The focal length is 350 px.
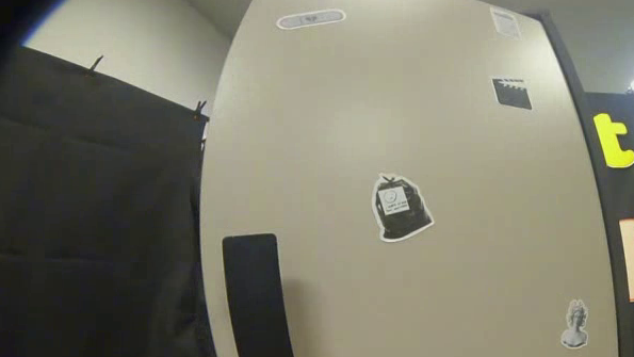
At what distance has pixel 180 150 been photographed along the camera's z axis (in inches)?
50.17

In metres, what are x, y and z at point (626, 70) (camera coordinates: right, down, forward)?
(2.317, -1.297, 1.989)

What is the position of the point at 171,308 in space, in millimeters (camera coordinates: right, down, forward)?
(-488, 391, 953)

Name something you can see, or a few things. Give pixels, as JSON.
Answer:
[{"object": "cabinet door", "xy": [411, 296]}]

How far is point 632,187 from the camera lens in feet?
2.750

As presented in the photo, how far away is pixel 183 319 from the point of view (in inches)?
37.90

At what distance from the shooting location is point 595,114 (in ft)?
3.369

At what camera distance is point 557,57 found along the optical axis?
311mm

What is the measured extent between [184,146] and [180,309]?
0.666 meters

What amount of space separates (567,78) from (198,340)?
114.0cm

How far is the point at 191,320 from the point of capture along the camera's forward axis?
97.8cm

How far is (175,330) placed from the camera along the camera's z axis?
3.012 feet

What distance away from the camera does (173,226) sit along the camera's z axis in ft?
3.650
